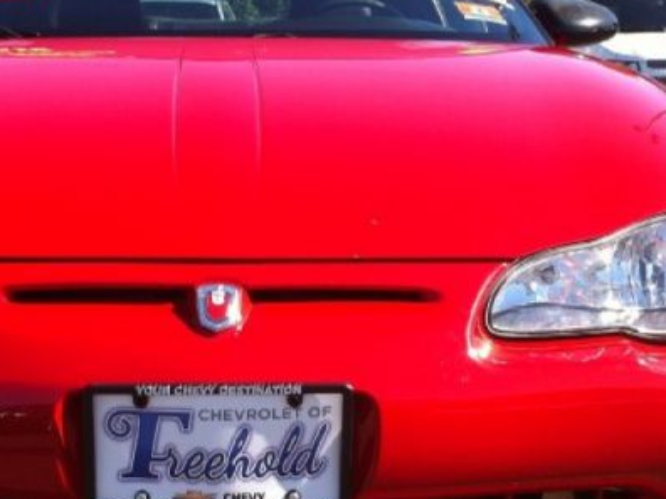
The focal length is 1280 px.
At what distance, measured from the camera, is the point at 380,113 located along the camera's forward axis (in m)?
2.23

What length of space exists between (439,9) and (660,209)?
1291mm

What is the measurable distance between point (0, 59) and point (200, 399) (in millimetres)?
1073

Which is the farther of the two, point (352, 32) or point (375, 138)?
point (352, 32)

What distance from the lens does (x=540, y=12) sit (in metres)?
3.56

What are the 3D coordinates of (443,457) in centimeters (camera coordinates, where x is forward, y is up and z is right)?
(182, -29, 15)

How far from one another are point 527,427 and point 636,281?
1.01 feet

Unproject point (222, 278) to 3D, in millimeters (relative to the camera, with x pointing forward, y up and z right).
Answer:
(1838, -41, -159)

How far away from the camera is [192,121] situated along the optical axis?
7.03 feet

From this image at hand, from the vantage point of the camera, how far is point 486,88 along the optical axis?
2405 millimetres

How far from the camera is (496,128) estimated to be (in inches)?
86.7

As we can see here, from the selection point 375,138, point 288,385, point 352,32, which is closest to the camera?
point 288,385

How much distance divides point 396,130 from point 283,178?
260mm

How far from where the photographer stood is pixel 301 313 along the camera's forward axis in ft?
6.03

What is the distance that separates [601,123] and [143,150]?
0.79 m

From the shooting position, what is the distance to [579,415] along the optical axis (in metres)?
1.86

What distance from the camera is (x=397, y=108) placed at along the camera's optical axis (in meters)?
2.26

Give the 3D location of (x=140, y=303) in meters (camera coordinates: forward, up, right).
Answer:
(1.83, -0.08, -0.28)

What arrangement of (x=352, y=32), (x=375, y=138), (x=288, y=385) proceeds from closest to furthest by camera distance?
(x=288, y=385)
(x=375, y=138)
(x=352, y=32)

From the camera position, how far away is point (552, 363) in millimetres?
1876

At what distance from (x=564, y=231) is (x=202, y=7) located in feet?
4.87

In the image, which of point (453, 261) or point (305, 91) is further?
point (305, 91)
